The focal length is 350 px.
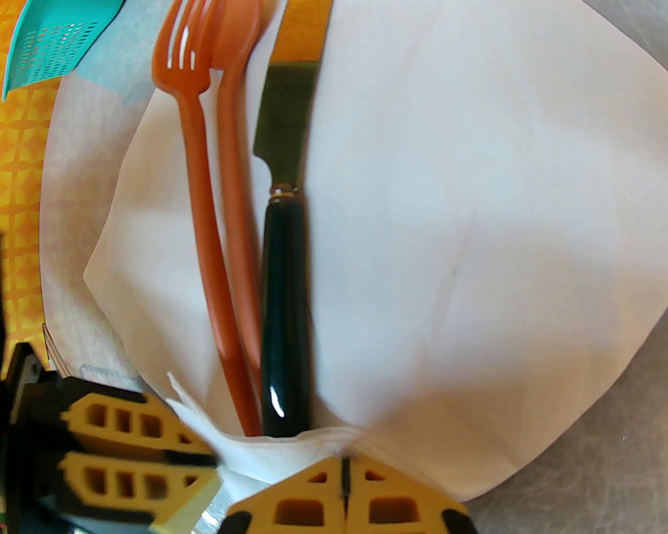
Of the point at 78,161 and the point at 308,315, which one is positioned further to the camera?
the point at 78,161

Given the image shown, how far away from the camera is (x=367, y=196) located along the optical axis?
3.10 inches

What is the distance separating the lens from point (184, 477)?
101 mm

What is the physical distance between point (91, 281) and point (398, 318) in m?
0.211

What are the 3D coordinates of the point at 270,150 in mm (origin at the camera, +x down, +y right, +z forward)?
(-36, -18, 87)

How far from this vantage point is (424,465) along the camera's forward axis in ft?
0.258

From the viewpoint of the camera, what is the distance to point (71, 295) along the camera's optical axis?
25.5cm

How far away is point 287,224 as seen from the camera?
8.5 cm

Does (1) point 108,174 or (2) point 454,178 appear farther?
(1) point 108,174

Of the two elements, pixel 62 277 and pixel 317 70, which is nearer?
pixel 317 70

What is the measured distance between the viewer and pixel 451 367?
7.3 cm

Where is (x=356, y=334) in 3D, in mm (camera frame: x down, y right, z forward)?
(11, 4, 85)

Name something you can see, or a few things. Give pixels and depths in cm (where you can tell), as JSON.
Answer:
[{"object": "reddish-brown spoon", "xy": [235, 208], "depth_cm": 9.6}, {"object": "dark-handled knife", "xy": [284, 292], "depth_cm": 8.7}, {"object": "white paper napkin", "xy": [469, 208], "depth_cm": 6.7}, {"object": "orange fork", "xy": [182, 73], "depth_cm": 8.9}, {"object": "teal basket", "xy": [57, 36]}]

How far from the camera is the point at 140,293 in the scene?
0.488 ft

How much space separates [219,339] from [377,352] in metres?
0.049

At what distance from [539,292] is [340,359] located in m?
0.051

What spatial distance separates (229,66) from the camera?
0.091 m

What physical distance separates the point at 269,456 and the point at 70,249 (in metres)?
0.277
